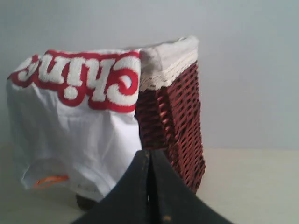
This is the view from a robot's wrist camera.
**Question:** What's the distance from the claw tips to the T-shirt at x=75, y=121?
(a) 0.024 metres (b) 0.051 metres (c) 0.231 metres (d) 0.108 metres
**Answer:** (c) 0.231 metres

